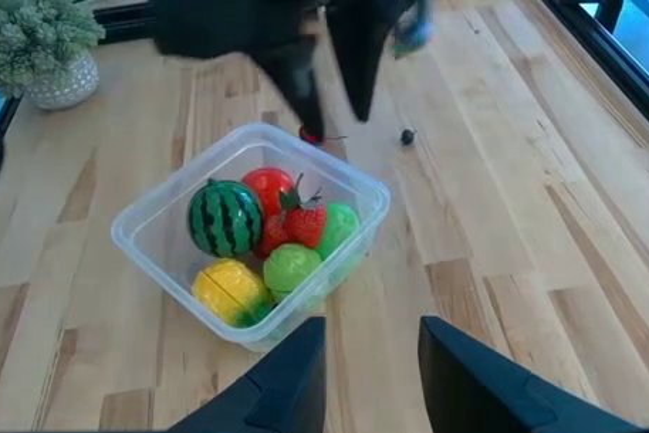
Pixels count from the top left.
Which side of the dark-striped green watermelon do I put my fingers on to slide it farther from the gripper, right or left, in the camera view?
right
With respect to the dark-striped green watermelon, does a leftward slide of the gripper in the camera image move it away from it or toward it?
toward it
In a left-right flipped copy of this image, is the gripper to the left or right of the red tomato located at (x=267, y=179)?
left
